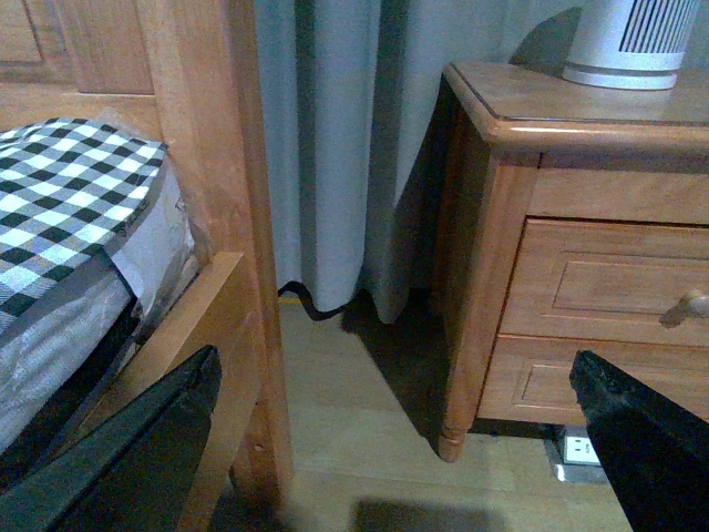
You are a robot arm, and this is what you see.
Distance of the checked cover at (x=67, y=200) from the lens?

24.0 centimetres

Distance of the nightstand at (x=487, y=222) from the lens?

41.9 centimetres

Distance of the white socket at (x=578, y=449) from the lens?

62.0 centimetres

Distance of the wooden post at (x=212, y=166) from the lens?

32.3 centimetres

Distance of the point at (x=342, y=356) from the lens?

84.1 centimetres

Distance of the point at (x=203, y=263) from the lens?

34.2 centimetres

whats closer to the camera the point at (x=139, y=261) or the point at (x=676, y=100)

The point at (x=139, y=261)

